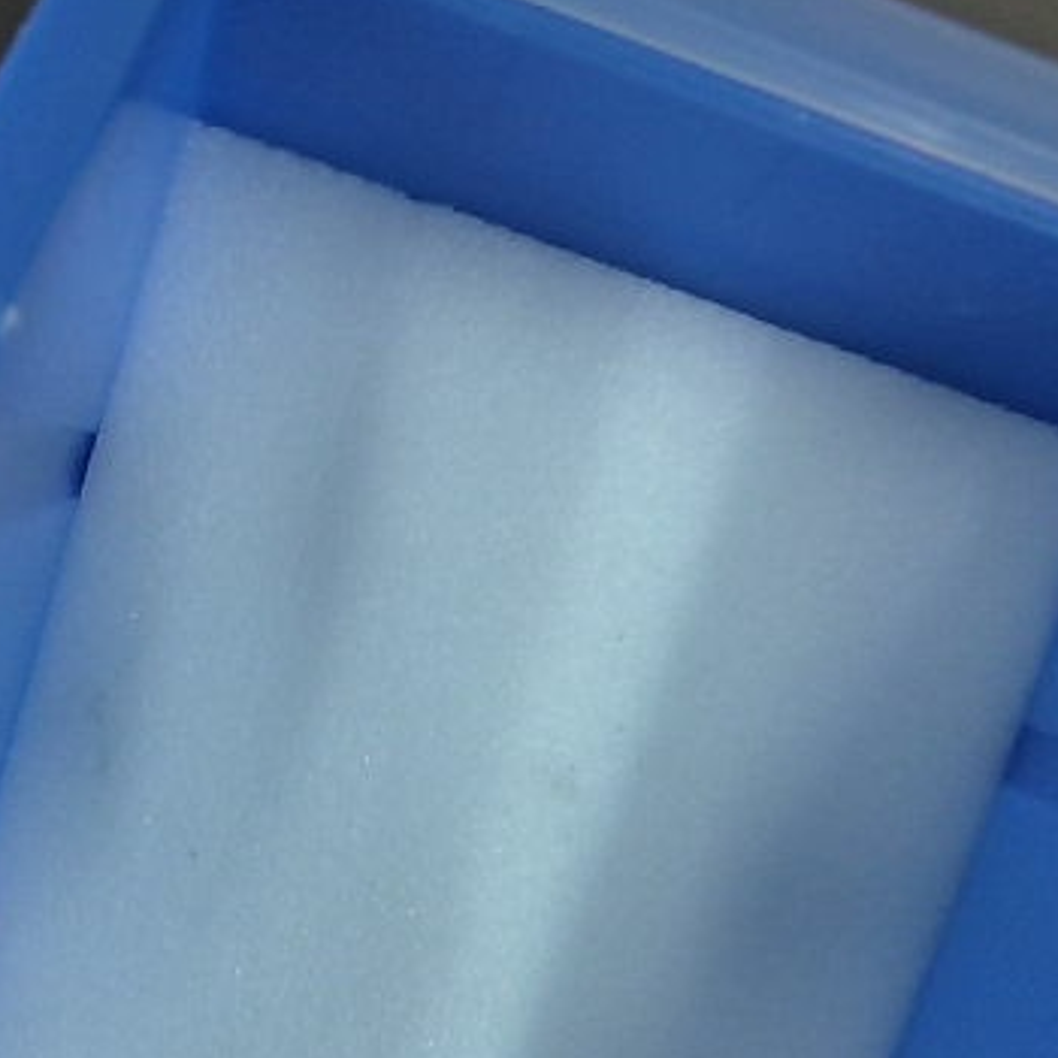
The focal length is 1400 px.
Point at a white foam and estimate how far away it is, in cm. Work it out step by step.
Pixel: (542, 654)
Edge pixels: (15, 750), (903, 1008)
Apparent span = √((903 − 15)² + (1008 − 750)²) = 925 px
Physical span ≈ 18.9 cm
Depth = focal length × physical span ÷ apparent span = 1400 × 18.9 ÷ 925 = 28.6 cm
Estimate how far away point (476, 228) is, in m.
0.258
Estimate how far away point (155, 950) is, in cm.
27.5
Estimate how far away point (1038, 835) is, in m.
0.269
